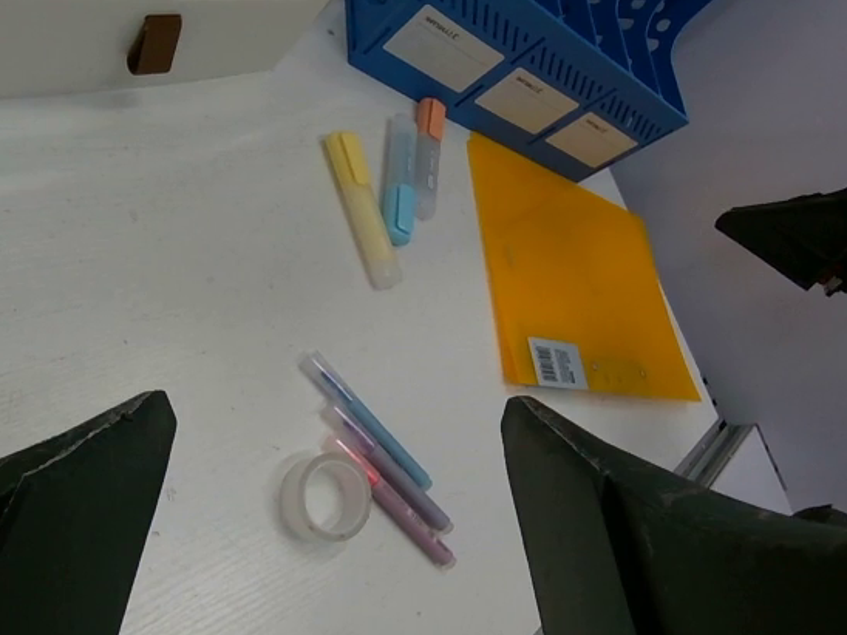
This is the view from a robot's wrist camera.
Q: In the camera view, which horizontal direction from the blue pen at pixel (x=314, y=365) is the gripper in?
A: right
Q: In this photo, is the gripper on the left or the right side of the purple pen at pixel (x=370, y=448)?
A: left
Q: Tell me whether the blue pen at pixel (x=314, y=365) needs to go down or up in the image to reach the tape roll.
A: down
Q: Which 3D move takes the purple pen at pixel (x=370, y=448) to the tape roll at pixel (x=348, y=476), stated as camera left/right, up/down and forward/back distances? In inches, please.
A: 0.5 in to the left, 0.5 in down, 0.8 in back
